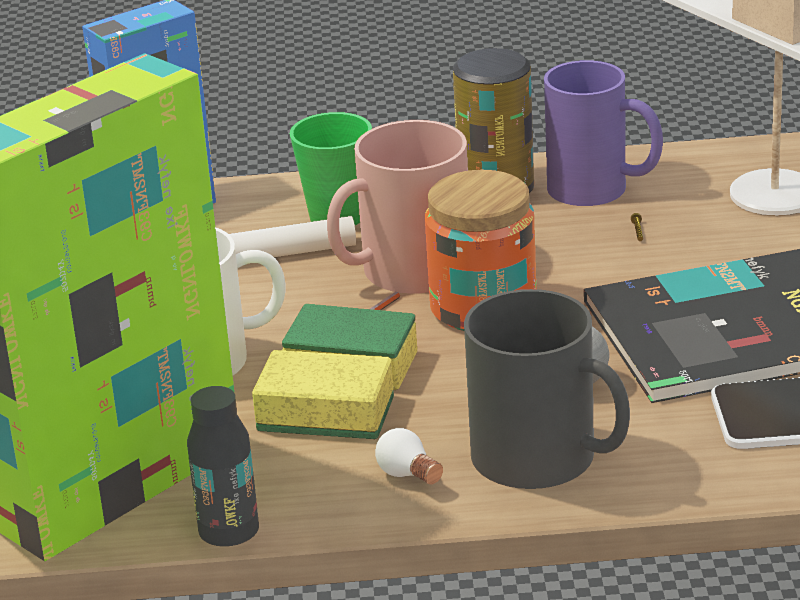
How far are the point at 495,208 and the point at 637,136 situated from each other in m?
1.716

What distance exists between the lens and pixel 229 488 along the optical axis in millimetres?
1487

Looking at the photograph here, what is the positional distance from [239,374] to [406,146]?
253mm

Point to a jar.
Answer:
[477, 241]

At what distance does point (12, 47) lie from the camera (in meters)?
3.794

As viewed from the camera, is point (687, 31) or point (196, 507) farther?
point (687, 31)

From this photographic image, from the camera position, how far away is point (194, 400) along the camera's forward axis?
1.473 meters

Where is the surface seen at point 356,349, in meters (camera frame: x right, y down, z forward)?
(-0.033, 0.037, 1.655)

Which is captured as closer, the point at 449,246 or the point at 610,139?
the point at 449,246

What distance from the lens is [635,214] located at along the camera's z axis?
1861mm

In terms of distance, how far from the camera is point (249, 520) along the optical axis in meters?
1.509

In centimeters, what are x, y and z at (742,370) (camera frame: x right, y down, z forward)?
(25.4, 5.2, 163.9)

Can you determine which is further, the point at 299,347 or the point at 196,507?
the point at 299,347

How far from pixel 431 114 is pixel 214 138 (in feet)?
1.123

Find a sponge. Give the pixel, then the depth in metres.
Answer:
(355, 334), 1.672 metres

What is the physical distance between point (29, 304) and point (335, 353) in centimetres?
31.0

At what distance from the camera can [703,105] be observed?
3.444 m

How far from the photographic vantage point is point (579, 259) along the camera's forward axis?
1.820 metres

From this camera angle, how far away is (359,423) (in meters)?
1.606
